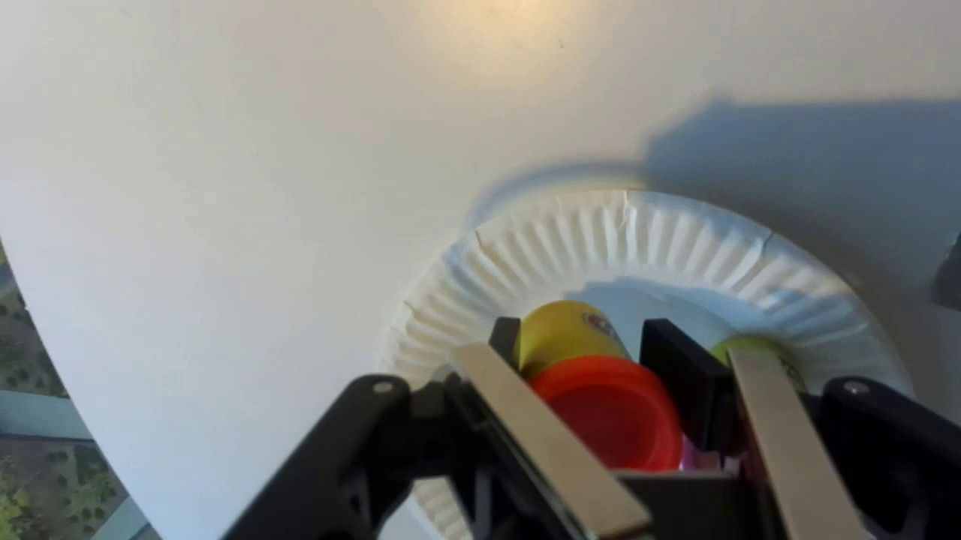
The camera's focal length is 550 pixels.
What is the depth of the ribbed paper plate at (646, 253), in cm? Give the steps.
Physical size ≈ 16.7 cm
Edges: (415, 287), (854, 293)
Size in pixels = √((854 - 415)² + (293 - 287)²) = 439 px
Distance from the camera = focal length · physical size / size in pixels = 550 · 16.7 / 439 = 20.9 cm
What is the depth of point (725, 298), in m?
0.217
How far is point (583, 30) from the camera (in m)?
0.199
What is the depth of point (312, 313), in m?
0.278
